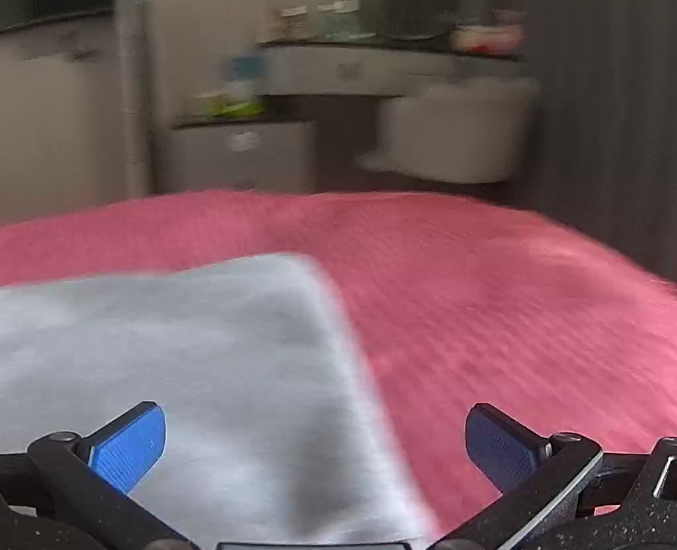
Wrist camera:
Prompt: Is the white stool @ x=458, y=128 farther from the camera than the spot @ x=108, y=360, or is it the other way around?
Response: white stool

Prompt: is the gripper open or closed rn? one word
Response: Open

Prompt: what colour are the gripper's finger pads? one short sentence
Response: The finger pads are blue.

Prompt: For this image, determine the depth of the bedspread @ x=539, y=320. Report lengths in m.
Response: 0.343

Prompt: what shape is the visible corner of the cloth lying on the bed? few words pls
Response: rounded corner

Prompt: I'd like the distance from the camera to the point at x=182, y=447. Report lengths in m.
Response: 0.203

